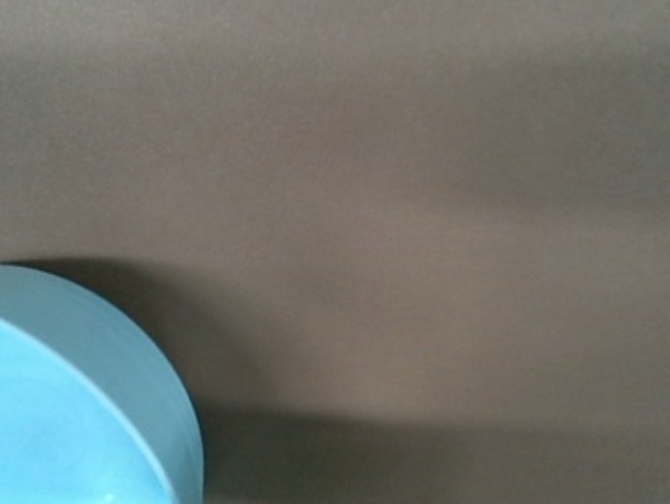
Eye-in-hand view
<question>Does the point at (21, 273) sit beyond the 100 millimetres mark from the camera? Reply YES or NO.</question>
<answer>YES</answer>
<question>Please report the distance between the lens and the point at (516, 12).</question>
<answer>147 millimetres</answer>
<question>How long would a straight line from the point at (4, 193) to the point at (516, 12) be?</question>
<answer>123 millimetres</answer>
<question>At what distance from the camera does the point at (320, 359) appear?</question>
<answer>175 millimetres</answer>
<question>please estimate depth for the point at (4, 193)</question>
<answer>171 millimetres</answer>
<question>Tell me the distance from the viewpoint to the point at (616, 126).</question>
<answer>151 millimetres</answer>
